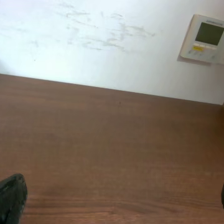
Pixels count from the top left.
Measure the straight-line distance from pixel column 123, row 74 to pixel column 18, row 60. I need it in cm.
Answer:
Estimated: 30.0 cm.
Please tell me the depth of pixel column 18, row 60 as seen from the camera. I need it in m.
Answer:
Estimated at 0.567 m.
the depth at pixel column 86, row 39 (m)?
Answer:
Estimated at 0.561 m.
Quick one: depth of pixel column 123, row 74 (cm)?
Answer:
About 62.7 cm.
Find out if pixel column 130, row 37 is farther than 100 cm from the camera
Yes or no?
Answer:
no
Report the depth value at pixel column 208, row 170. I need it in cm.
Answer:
It's roughly 39.0 cm from the lens.
